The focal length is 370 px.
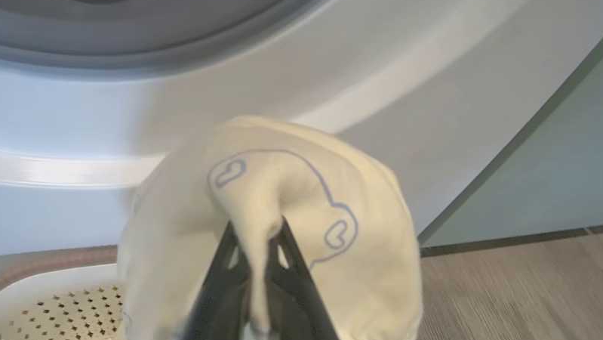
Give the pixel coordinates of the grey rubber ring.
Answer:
[81, 40]

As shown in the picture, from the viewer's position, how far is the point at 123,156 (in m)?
0.242

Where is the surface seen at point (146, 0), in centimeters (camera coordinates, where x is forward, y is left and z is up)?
(18.5, 8.1, 8.9)

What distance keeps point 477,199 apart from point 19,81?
15.28 inches

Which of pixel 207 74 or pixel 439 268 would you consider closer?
pixel 207 74

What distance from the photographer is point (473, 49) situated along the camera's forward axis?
0.724 feet

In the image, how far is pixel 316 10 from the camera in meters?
0.198

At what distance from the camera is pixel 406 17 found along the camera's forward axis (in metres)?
0.211

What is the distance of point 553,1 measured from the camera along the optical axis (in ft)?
0.679

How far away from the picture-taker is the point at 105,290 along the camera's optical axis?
323 mm

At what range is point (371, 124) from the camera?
254mm

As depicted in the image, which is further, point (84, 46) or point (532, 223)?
point (532, 223)

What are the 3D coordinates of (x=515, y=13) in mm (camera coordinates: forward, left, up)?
(207, -114, 83)

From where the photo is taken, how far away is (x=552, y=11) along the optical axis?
0.698 ft

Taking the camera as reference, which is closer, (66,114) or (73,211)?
(66,114)

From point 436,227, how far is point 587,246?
40.2 cm

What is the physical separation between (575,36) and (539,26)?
3.3 centimetres

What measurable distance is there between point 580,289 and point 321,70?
0.587 metres
